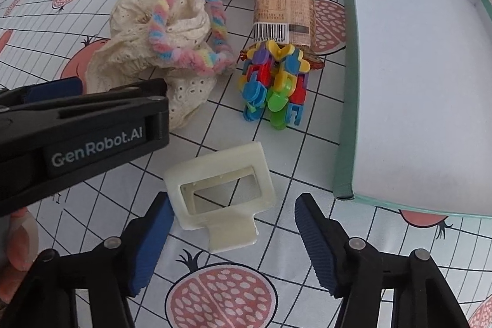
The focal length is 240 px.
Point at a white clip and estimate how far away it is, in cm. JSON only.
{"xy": [231, 226], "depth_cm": 10.7}
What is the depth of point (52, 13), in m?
0.23
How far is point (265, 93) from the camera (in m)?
0.12
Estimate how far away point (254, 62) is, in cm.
12.1
